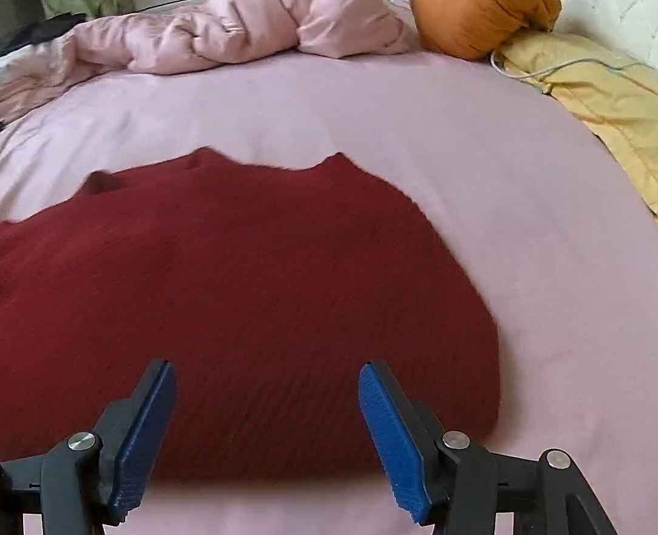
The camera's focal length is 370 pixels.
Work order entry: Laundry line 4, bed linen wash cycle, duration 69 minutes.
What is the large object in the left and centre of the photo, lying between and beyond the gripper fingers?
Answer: It is a dark red piece of knitted-looking fabric.
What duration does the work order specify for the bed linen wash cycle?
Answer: The work order specifies a duration of 69 minutes.
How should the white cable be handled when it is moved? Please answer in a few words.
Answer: Lift gently, without pulling or kinking.
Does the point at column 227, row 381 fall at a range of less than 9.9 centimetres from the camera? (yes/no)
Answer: No.
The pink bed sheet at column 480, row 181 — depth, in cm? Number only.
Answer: 36.9
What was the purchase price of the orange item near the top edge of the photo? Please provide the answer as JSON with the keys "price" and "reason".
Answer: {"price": null, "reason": "The purchase price cannot be determined from the photo."}
